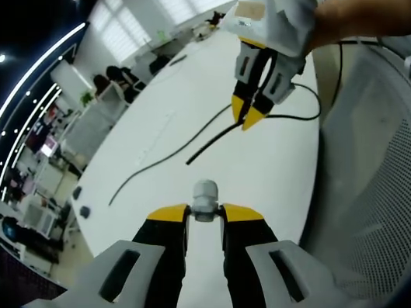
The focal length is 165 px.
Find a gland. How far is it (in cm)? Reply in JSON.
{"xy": [203, 198], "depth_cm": 11.0}
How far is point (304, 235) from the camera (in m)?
0.22
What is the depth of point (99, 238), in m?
0.43
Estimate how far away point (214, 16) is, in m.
1.41
